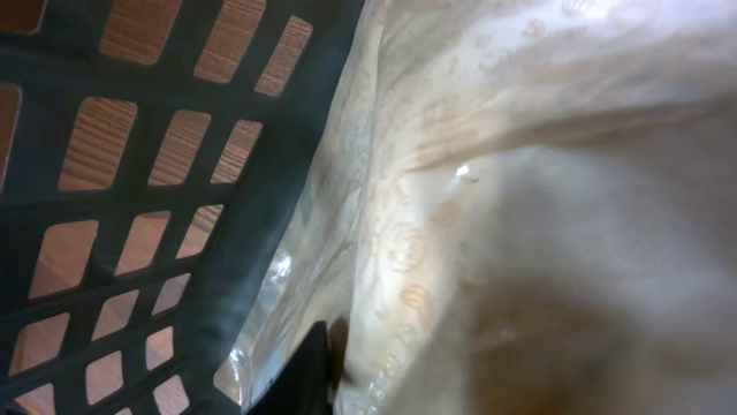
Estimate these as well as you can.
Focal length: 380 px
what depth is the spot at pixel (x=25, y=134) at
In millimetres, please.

about 76 millimetres

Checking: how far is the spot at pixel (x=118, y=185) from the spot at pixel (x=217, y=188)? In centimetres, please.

about 3.6 centimetres

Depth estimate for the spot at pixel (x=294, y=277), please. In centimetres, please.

about 15.6 centimetres

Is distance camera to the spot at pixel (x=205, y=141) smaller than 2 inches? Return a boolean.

false

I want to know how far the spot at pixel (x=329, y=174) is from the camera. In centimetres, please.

about 14.0 centimetres

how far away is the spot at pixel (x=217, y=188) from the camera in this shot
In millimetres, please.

about 134 millimetres

